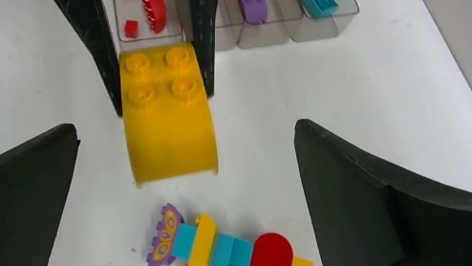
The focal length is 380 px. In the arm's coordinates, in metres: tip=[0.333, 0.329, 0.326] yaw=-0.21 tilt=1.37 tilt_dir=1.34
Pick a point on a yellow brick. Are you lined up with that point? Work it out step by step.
Yellow brick: pixel (165, 107)
Spot straight below the gripper: (185, 130)
Offset right in the image ≈ -0.009 m
Offset up in the image ≈ 0.003 m
Image right, in the arm's axes = (cos(yaw), sin(yaw)) = (cos(-0.21), sin(-0.21)) = (0.978, -0.208)
Image up, in the arm's axes = (-sin(yaw), cos(yaw)) = (0.208, 0.978)
Move = offset right · image right + offset up · image up = -0.009 · (0.978, -0.208) + 0.003 · (0.208, 0.978) = (-0.008, 0.005) m
Goal = tip + move = (0.333, 0.329) + (-0.008, 0.005) = (0.325, 0.334) m
Length of the move = √((-0.008)² + 0.005²) = 0.009 m
Lined up (within 0.02 m)? 0.009 < 0.02, so yes
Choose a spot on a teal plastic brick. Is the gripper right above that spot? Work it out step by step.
Teal plastic brick: pixel (184, 236)
Spot straight below the gripper: (185, 130)
Offset right in the image ≈ 0.025 m
Offset up in the image ≈ -0.013 m
Image right, in the arm's axes = (cos(yaw), sin(yaw)) = (cos(-0.21), sin(-0.21)) = (0.978, -0.208)
Image up, in the arm's axes = (-sin(yaw), cos(yaw)) = (0.208, 0.978)
Move = offset right · image right + offset up · image up = 0.025 · (0.978, -0.208) + (-0.013) · (0.208, 0.978) = (0.022, -0.018) m
Goal = tip + move = (0.333, 0.329) + (0.022, -0.018) = (0.355, 0.311) m
Length of the move = √(0.022² + (-0.018)²) = 0.028 m
Lined up (within 0.02 m)? 0.028 ≥ 0.02, so no
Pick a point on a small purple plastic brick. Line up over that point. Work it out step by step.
Small purple plastic brick: pixel (161, 257)
Spot straight below the gripper: (185, 130)
Offset right in the image ≈ 0.003 m
Offset up in the image ≈ -0.032 m
Image right, in the arm's axes = (cos(yaw), sin(yaw)) = (cos(-0.21), sin(-0.21)) = (0.978, -0.208)
Image up, in the arm's axes = (-sin(yaw), cos(yaw)) = (0.208, 0.978)
Move = offset right · image right + offset up · image up = 0.003 · (0.978, -0.208) + (-0.032) · (0.208, 0.978) = (-0.004, -0.032) m
Goal = tip + move = (0.333, 0.329) + (-0.004, -0.032) = (0.329, 0.297) m
Length of the move = √((-0.004)² + (-0.032)²) = 0.032 m
Lined up before the move (within 0.02 m)? 0.032 ≥ 0.02, so no
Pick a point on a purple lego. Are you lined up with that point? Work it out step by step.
Purple lego: pixel (252, 2)
Spot straight below the gripper: (185, 130)
Offset right in the image ≈ 0.110 m
Offset up in the image ≈ 0.278 m
Image right, in the arm's axes = (cos(yaw), sin(yaw)) = (cos(-0.21), sin(-0.21)) = (0.978, -0.208)
Image up, in the arm's axes = (-sin(yaw), cos(yaw)) = (0.208, 0.978)
Move = offset right · image right + offset up · image up = 0.110 · (0.978, -0.208) + 0.278 · (0.208, 0.978) = (0.165, 0.249) m
Goal = tip + move = (0.333, 0.329) + (0.165, 0.249) = (0.498, 0.578) m
Length of the move = √(0.165² + 0.249²) = 0.299 m
Lined up (within 0.02 m)? 0.299 ≥ 0.02, so no
